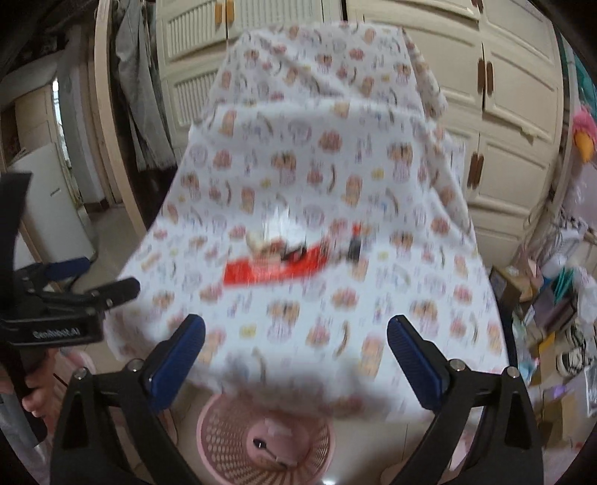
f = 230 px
What depth would a depth sensor at the camera report for the spot at (187,296)? [centimeters] Round it. Leave out the unit.
27
Along the viewing direction, how far away is the spot at (240,100)? [centimeters] Round it. Leave out the unit.
43
Find the depth of the spot at (294,317). [centimeters] Round it. Leave out the unit.
25
I want the one farther from the camera, the spot at (228,234) or the spot at (299,428).
spot at (299,428)
Between the spot at (294,317) and the spot at (240,100), how far is it? [centimeters] Round it. Leave out the unit.
47
Distance of the spot at (299,428) relative to the spot at (228,234)? [centimeters] Round it. Leave out the unit.
49
How far into the scene is the spot at (143,177), counting from the camera? [centimeters] Round it. Leave out the unit.
75
